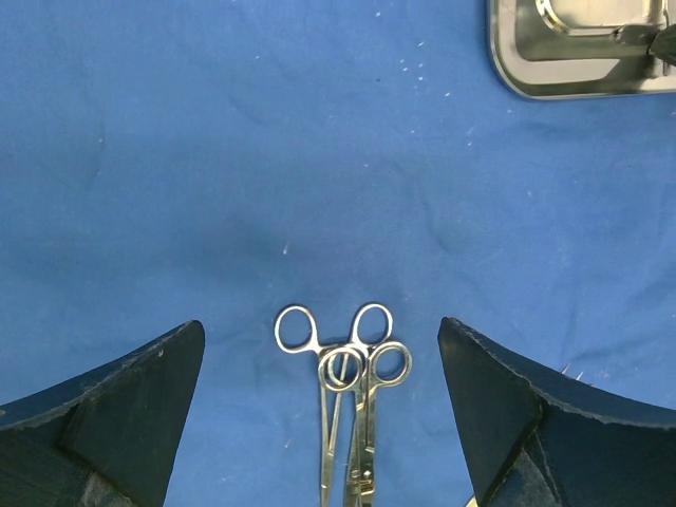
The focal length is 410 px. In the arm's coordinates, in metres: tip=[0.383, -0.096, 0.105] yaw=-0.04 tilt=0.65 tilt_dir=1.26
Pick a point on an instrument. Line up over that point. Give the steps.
Instrument: at (364, 353)
Where the gripper would land: (297, 267)
Gap right in the picture ~ 0.039 m
Gap up in the picture ~ -0.054 m
Picture right, in the arm's axes = (cos(yaw), sin(yaw)) = (cos(-0.04), sin(-0.04)) = (0.999, -0.040)
Picture up, in the arm's axes = (-sin(yaw), cos(yaw)) = (0.040, 0.999)
Move = gap right * picture right + gap up * picture up = 0.039 * (0.999, -0.040) + (-0.054) * (0.040, 0.999) = (0.037, -0.056) m
Goal = tip + move = (0.383, -0.096) + (0.037, -0.056) = (0.420, -0.152) m
Length of the move = sqrt(0.037**2 + (-0.056)**2) = 0.067 m
Lined up before moving (within 0.02 m)? 0.067 >= 0.02, so no
